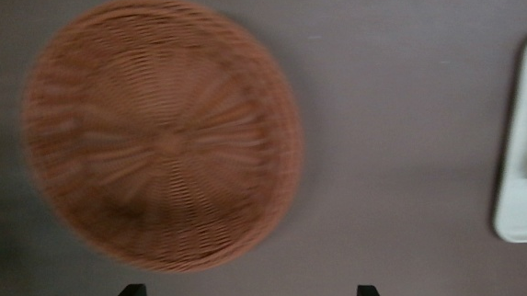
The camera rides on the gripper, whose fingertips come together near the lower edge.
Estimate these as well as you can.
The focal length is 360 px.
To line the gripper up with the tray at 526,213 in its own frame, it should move 33.1 cm to the right and 4.4 cm down.
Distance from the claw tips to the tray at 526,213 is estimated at 44.2 cm.
